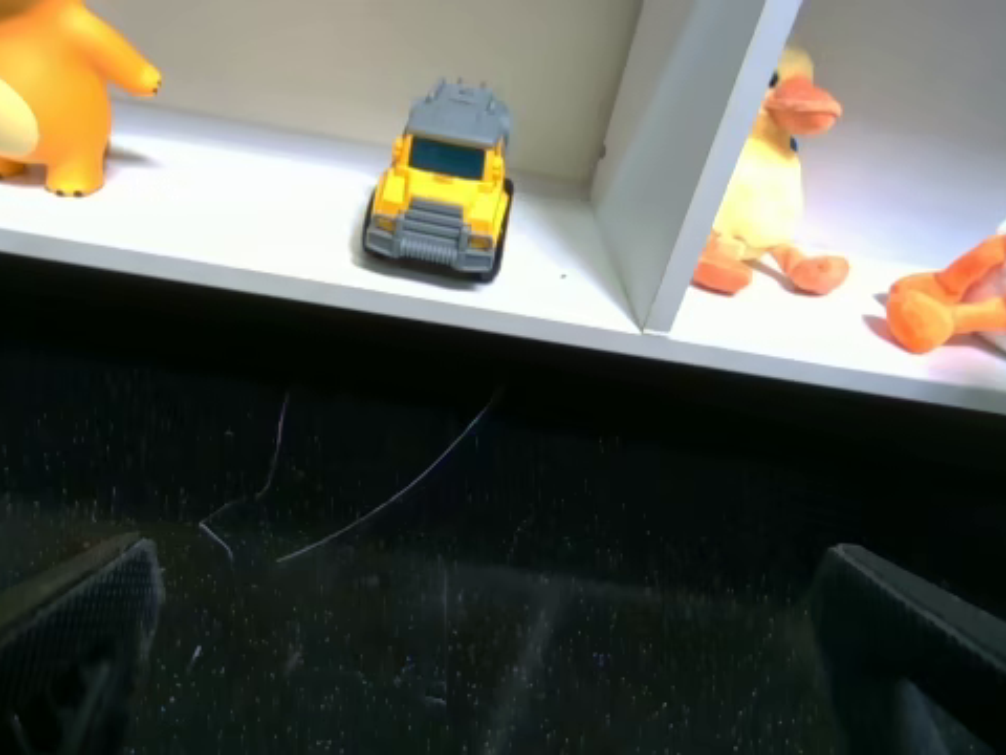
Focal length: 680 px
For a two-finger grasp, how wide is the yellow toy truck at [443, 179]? The true width of the yellow toy truck at [443, 179] is 5.3cm.
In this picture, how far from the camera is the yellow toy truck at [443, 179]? Judging by eye, the yellow toy truck at [443, 179] is 28.6cm from the camera.
